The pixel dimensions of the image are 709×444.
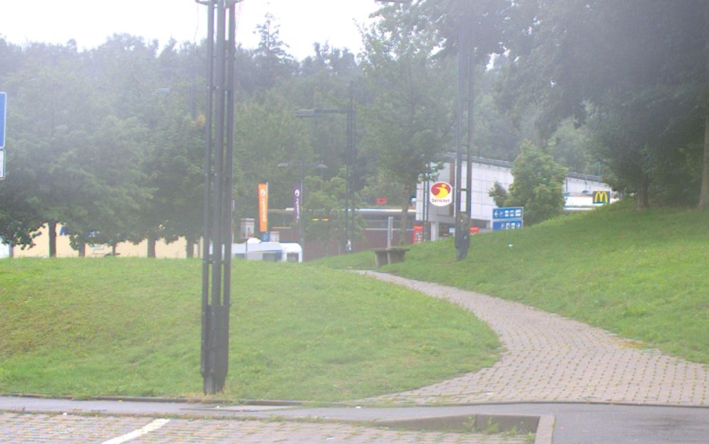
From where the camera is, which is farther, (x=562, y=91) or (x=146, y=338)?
(x=562, y=91)

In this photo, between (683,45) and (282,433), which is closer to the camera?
(282,433)

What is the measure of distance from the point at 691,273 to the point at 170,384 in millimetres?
11446

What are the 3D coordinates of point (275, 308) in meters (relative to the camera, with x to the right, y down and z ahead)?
(-0.92, 1.01, 27.66)

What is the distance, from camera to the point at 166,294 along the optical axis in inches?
1136

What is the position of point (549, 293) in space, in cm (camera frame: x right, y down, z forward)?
(302, 110, 3645)

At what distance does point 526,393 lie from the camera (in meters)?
22.2

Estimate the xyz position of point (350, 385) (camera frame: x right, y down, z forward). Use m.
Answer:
(-0.05, 1.61, 23.39)

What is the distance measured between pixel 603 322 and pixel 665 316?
166cm

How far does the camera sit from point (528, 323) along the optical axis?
99.0 ft

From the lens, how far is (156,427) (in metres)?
20.4

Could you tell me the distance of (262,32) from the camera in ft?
76.8

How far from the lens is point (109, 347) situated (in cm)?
2729

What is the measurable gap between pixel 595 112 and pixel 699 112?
7.16 feet

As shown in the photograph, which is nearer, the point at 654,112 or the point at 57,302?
the point at 57,302

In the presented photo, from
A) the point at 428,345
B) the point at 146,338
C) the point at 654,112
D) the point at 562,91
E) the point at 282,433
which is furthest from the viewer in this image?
the point at 562,91

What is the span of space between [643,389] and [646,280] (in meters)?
12.6

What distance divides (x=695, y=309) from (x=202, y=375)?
7.57 meters

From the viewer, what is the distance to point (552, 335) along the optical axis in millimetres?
28165

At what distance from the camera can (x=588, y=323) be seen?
30.3 metres

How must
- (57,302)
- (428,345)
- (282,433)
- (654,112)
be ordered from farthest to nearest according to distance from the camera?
(654,112)
(57,302)
(428,345)
(282,433)

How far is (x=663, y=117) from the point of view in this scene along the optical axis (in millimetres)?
48703

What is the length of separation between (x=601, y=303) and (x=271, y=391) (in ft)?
37.5
